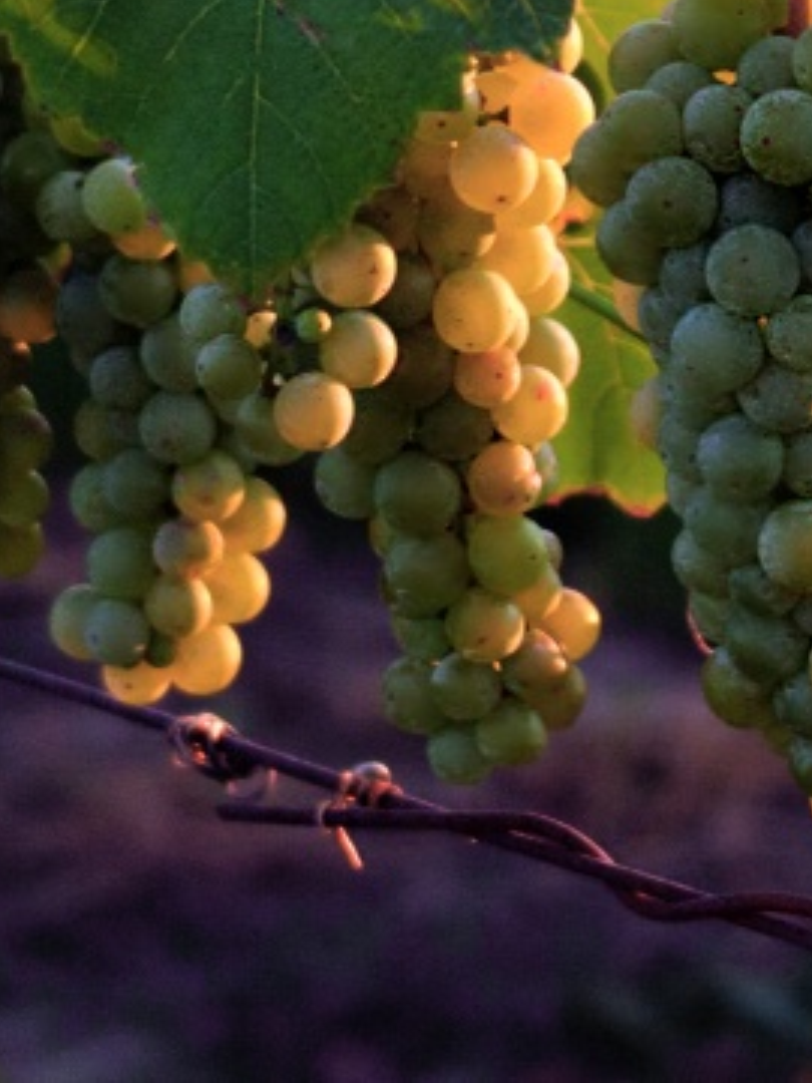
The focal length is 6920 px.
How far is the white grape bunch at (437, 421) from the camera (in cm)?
121.9
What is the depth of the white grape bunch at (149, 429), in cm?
125.2
